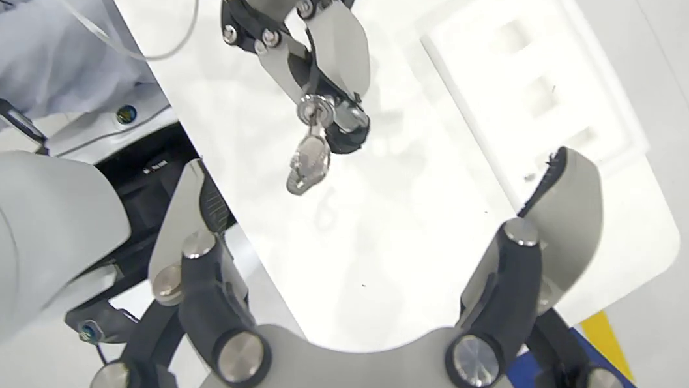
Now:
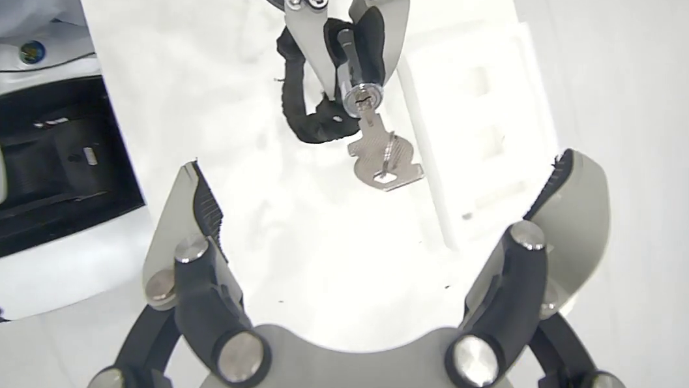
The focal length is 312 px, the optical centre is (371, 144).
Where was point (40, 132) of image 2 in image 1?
[148, 177]
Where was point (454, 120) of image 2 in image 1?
[495, 84]
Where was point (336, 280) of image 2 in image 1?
[410, 260]
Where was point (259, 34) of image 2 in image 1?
hidden
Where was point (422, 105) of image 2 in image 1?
[457, 77]
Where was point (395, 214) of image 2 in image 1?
[455, 190]
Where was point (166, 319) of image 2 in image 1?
on the gripper
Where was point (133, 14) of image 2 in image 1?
[190, 63]
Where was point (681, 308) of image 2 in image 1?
out of view
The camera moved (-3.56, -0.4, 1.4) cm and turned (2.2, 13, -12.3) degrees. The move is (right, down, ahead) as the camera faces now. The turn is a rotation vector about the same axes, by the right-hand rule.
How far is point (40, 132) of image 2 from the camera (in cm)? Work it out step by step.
Match in image 1: (148, 177)
Lens distortion: too large to triangulate
Depth by eye ≈ 63.1 cm
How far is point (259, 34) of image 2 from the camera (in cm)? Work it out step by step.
Match in image 1: hidden, so can't triangulate
Depth by eye ≈ 41.6 cm
